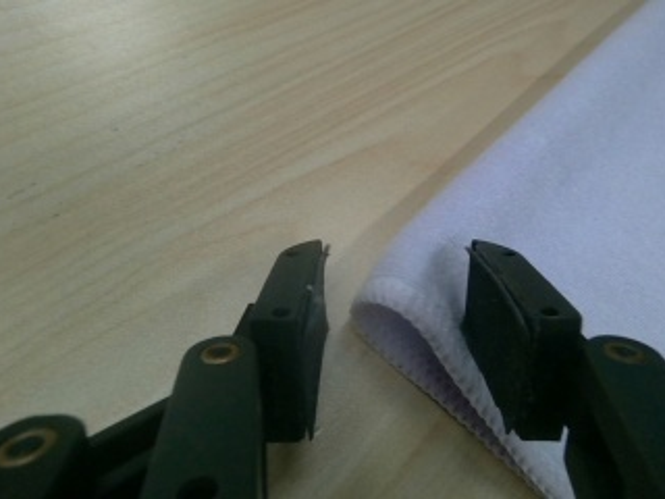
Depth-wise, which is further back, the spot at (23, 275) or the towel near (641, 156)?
The more distant is the towel near (641, 156).

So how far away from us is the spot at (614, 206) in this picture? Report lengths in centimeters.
About 14 centimeters.

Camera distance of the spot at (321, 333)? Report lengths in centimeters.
About 9 centimeters from the camera.

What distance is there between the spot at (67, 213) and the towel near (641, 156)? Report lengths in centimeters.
My estimate is 19 centimeters.

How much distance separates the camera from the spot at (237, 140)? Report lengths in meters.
Roughly 0.13 meters from the viewpoint.

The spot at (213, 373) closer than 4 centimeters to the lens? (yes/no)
no

